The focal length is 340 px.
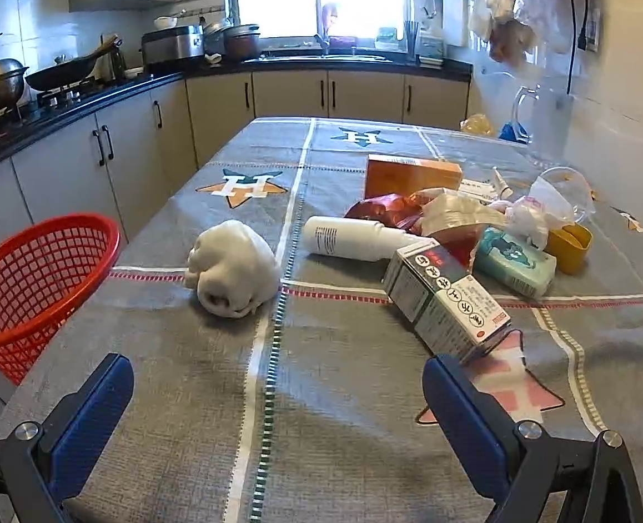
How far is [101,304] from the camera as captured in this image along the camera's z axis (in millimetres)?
209

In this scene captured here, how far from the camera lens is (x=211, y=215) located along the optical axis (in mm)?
313

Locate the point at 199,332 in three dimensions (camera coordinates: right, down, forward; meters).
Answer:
(-0.074, 0.044, 0.197)

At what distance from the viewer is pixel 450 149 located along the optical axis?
545mm

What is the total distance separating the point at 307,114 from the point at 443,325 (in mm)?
1583

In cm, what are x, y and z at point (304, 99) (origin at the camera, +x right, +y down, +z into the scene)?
(-6.6, -78.6, 152.4)

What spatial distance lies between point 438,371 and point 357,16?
226.1cm

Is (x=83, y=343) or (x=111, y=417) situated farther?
(x=83, y=343)

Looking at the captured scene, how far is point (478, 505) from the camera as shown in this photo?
0.115 m

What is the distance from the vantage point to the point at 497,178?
14.12 inches

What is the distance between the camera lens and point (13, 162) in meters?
0.553

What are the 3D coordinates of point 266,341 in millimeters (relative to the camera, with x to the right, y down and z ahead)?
(-32, 48, 198)

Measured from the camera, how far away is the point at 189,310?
21.1cm

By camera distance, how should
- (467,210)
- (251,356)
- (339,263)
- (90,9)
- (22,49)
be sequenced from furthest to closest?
1. (90,9)
2. (22,49)
3. (339,263)
4. (467,210)
5. (251,356)

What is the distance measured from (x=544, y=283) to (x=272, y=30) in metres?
2.228

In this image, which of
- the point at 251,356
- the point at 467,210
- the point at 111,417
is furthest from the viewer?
the point at 467,210

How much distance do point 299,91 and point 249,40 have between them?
0.561 metres

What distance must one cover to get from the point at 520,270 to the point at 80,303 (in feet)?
1.110

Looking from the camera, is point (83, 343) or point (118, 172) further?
point (118, 172)

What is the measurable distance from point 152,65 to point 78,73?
1.852ft

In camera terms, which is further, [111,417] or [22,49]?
[22,49]

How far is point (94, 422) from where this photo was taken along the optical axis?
7.1cm

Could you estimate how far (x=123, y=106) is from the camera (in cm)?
100.6
